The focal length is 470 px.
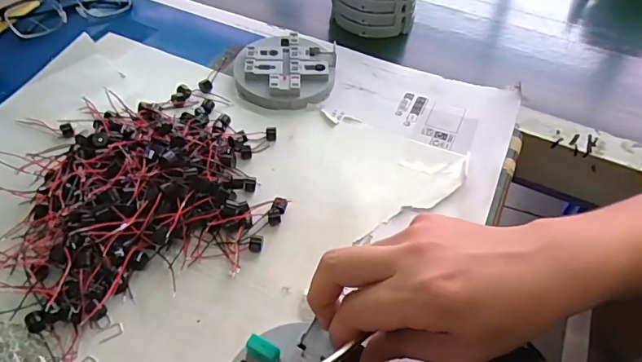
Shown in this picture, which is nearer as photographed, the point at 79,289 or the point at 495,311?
the point at 495,311

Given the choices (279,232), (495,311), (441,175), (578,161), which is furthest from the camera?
(578,161)

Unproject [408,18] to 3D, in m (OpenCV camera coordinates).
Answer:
(0.104, -0.193, 0.555)

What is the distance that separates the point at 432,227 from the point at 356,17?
13.92 inches

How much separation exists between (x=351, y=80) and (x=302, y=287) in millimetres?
240

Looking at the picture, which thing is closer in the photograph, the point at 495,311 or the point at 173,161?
the point at 495,311

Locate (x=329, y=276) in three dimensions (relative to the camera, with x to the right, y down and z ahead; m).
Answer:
(0.005, 0.053, 0.261)

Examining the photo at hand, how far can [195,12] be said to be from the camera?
1.832 ft

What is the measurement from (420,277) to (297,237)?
149 millimetres

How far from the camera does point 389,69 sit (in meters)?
0.507

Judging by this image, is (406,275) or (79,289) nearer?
(406,275)

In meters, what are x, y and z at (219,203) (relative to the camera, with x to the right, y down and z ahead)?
(-0.079, 0.017, 0.366)

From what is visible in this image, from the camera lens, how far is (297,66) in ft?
1.543

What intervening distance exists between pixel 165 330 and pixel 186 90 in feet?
0.775

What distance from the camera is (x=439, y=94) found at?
485mm

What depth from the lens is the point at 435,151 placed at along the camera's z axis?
0.430m

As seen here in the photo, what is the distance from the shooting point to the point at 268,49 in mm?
485

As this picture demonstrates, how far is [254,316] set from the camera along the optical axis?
32.8 cm

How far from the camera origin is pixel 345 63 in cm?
50.6

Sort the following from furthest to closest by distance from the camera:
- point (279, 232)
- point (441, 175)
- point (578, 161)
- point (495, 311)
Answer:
1. point (578, 161)
2. point (441, 175)
3. point (279, 232)
4. point (495, 311)

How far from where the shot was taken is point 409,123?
45.6cm

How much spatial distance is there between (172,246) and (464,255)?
0.216 m

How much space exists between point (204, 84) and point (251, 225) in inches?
6.97
